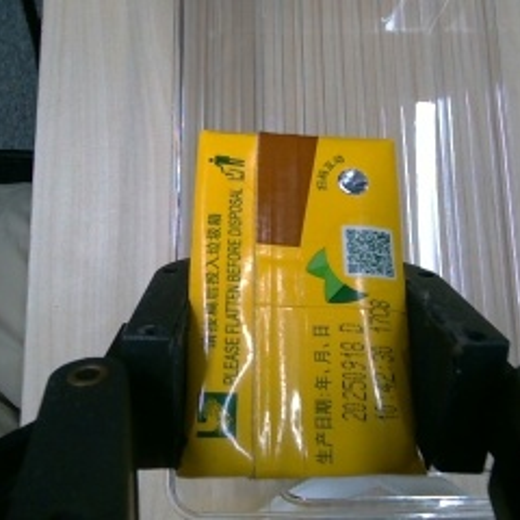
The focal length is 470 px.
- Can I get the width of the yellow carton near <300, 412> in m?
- 0.033 m
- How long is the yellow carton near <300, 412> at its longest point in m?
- 0.053 m
